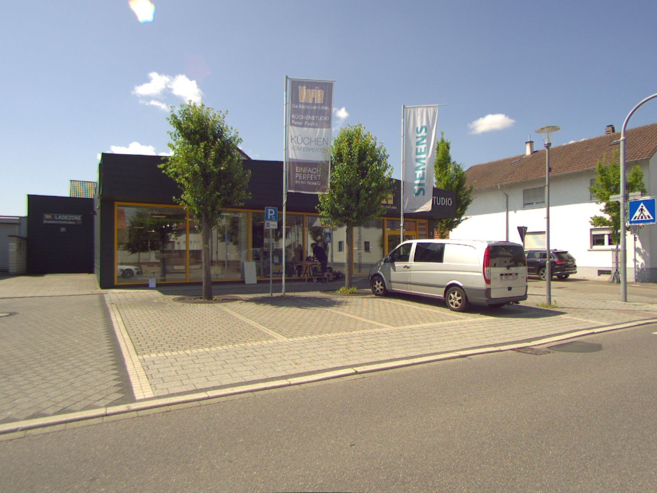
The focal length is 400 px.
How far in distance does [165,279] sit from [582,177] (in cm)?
2511

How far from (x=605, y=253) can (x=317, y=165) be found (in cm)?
2061

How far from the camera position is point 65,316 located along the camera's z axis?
8121mm

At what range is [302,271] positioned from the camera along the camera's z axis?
17777 millimetres

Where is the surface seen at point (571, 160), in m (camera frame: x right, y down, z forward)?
(15.87, -5.39, 26.82)

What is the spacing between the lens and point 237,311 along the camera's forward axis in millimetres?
9375

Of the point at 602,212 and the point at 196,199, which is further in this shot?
the point at 602,212

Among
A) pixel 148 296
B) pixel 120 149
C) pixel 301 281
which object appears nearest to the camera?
pixel 148 296

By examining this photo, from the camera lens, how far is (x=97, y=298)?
10759mm

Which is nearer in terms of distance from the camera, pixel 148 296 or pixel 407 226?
pixel 148 296

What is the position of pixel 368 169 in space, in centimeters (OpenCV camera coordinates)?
(135, -246, 1355)

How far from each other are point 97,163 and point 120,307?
5.68m

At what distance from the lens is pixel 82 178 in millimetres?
51716

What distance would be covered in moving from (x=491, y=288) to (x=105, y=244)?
12.4 metres

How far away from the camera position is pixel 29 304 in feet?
31.1

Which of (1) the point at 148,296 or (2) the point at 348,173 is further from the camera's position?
(2) the point at 348,173

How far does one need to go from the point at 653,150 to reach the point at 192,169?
84.5 feet

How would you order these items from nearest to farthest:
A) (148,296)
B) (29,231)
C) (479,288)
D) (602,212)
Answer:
1. (479,288)
2. (148,296)
3. (29,231)
4. (602,212)

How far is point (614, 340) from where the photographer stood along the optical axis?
750 cm

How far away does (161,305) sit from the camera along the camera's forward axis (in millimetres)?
9730

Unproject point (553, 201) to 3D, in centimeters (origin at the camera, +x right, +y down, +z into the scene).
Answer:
(1498, -287, 2736)

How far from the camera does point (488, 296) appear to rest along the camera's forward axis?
10.2 metres

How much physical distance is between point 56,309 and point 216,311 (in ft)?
11.3
